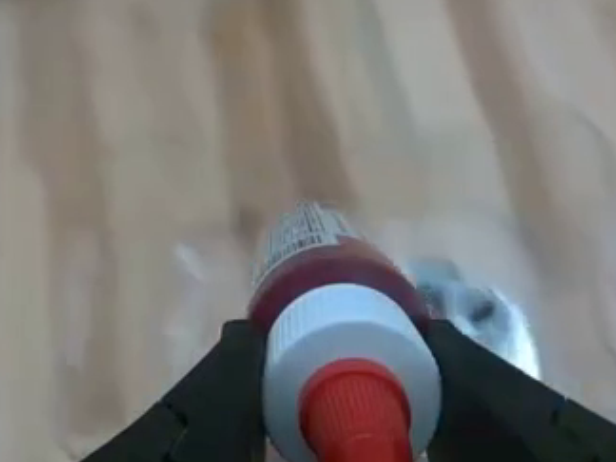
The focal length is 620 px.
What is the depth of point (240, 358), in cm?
9.0
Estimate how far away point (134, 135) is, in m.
0.447
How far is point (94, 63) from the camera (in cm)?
47.8
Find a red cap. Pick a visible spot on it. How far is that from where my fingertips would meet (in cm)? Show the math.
Where the fingertips would meet: pixel (340, 343), depth ~ 10.9 cm
Red cap: pixel (352, 398), depth ~ 8.1 cm
Ahead = object depth - fingertip depth = 8.1 - 10.9 = -2.8 cm
Right of the fingertips ~ -0.1 cm
Down from the fingertips ~ 0.2 cm
Total distance = sqrt(ahead**2 + right**2 + down**2) = sqrt((-2.8)**2 + (-0.1)**2 + 0.2**2) = 2.8 cm
